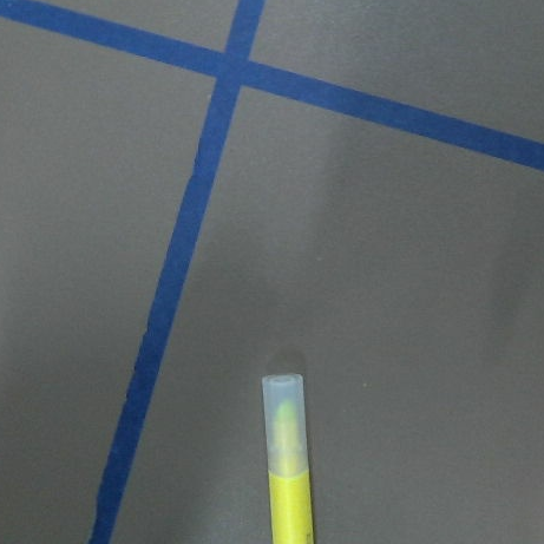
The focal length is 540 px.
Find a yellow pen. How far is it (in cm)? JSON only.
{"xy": [289, 473], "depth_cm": 21.3}
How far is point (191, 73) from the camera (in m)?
0.21
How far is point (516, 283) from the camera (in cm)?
21.3
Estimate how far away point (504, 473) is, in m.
0.21
